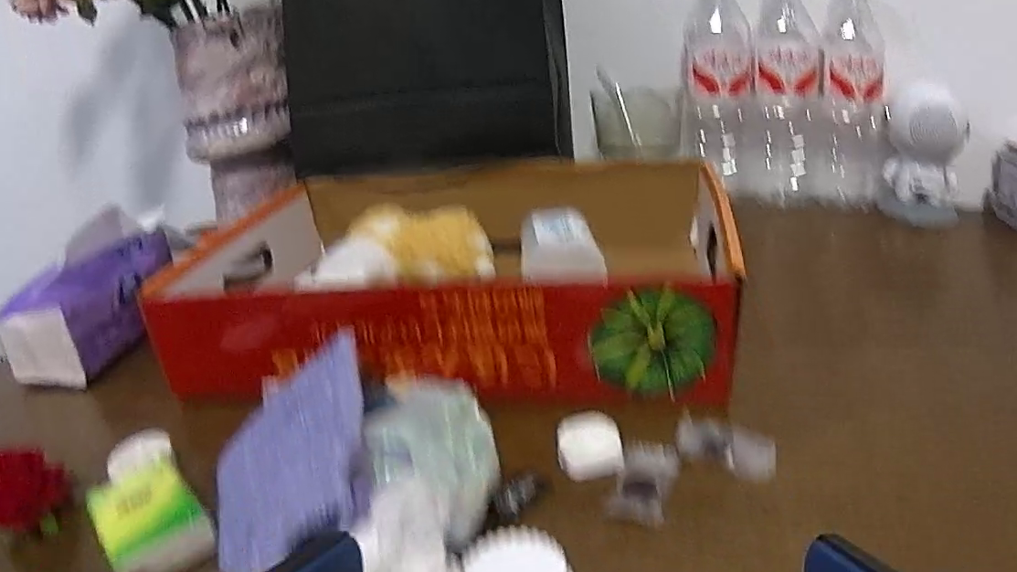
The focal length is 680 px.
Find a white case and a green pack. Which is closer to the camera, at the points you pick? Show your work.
White case: at (587, 442), depth: about 29.5 cm
Green pack: at (144, 524), depth: about 24.0 cm
Comparison: 24.0 < 29.5
Answer: green pack
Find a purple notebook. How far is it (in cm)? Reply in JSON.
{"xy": [295, 460], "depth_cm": 23.9}
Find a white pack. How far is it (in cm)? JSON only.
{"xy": [560, 246], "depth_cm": 34.9}
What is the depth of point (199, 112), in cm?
55.4
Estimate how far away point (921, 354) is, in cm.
36.6
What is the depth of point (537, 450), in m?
0.31
